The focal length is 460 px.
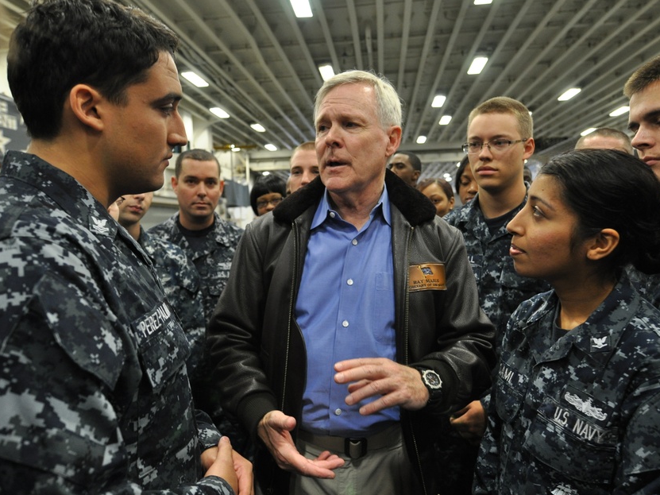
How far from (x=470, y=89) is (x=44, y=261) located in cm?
1222

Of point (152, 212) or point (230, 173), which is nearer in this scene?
point (152, 212)

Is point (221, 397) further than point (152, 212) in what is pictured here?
No

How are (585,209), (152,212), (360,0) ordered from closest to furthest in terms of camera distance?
(585,209), (360,0), (152,212)

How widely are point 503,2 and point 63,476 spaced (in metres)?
8.91

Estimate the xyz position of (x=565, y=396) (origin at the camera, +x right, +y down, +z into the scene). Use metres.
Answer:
(0.65, 0.42, 1.27)

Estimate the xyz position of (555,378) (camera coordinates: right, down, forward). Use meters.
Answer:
(0.66, 0.38, 1.33)

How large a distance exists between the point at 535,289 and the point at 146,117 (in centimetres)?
195

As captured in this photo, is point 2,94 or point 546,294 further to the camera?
point 2,94

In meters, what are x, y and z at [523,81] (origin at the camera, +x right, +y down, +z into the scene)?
(4.78, -4.10, 11.31)

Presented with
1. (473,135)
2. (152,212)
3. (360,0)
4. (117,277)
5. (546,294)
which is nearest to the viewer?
(117,277)

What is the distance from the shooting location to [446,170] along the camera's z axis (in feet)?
80.0

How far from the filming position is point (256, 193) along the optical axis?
4779 mm

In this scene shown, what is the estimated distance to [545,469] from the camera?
1.28 metres

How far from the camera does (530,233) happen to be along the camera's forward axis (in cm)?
151

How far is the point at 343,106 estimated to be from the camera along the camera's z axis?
5.98 ft

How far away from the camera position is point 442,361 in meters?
1.53

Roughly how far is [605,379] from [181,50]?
8.82 metres

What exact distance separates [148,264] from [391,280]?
88 centimetres

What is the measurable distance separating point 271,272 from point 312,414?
1.75 ft

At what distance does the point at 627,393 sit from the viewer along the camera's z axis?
3.86ft

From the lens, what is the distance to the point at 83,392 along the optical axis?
70cm

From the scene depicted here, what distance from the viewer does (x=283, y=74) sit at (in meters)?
10.9
